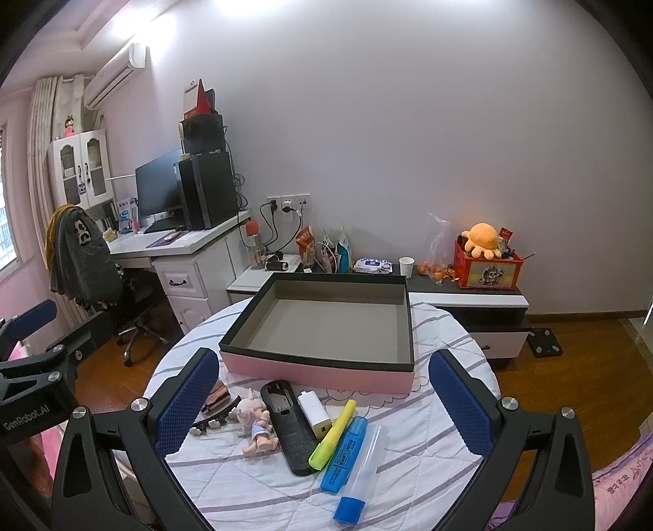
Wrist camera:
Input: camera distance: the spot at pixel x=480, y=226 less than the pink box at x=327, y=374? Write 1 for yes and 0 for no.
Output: 0
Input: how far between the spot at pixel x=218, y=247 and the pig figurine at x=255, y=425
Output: approx. 1.027 m
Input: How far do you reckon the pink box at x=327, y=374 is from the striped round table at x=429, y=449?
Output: approx. 0.166 m
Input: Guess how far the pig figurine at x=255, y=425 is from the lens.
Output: approx. 0.253 m
